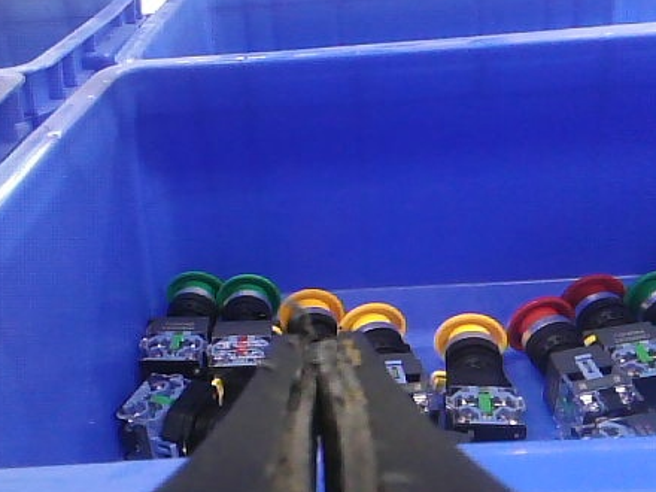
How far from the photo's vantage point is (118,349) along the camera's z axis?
1.204 ft

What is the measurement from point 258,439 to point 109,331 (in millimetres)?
289

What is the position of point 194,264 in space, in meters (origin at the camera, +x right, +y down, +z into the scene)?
(-0.085, 0.012, 0.462)

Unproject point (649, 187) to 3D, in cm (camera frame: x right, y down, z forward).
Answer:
(19.3, -3.6, 44.4)

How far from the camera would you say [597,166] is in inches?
17.18

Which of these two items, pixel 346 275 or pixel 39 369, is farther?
pixel 346 275

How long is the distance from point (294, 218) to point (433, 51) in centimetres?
12.9

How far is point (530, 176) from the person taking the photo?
439 mm

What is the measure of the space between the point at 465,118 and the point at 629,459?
0.30m

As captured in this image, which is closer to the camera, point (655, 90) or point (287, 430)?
point (287, 430)

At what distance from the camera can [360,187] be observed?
0.44 m

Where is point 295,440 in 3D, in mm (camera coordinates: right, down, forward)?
(-4, 23, 89)

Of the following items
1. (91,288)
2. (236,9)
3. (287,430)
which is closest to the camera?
(287,430)

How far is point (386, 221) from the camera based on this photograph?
452mm

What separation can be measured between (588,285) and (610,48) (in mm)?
132

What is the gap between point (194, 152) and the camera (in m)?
0.43

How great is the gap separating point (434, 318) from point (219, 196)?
150 millimetres

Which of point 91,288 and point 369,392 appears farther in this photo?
point 91,288

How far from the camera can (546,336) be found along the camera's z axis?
15.09 inches

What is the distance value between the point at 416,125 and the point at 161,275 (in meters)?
0.18

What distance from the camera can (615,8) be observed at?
0.69 m

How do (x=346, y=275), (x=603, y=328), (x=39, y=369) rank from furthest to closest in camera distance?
(x=346, y=275)
(x=603, y=328)
(x=39, y=369)

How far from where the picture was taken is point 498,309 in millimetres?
452
